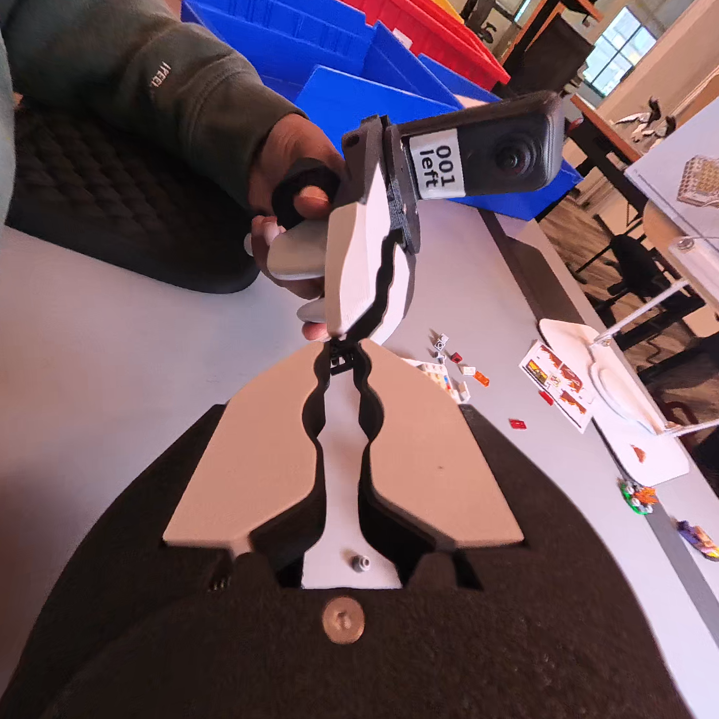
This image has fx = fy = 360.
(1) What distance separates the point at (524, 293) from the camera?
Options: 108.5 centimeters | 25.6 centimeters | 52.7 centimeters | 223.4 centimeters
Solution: 52.7 centimeters
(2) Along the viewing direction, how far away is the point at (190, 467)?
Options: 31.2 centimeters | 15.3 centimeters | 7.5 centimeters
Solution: 7.5 centimeters
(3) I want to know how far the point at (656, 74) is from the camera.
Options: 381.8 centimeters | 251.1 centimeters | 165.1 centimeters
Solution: 381.8 centimeters
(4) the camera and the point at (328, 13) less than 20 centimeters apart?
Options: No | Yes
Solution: No
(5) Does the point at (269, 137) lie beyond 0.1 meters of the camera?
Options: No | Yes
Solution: Yes
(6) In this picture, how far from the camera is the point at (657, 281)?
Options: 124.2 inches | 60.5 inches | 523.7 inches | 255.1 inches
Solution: 60.5 inches
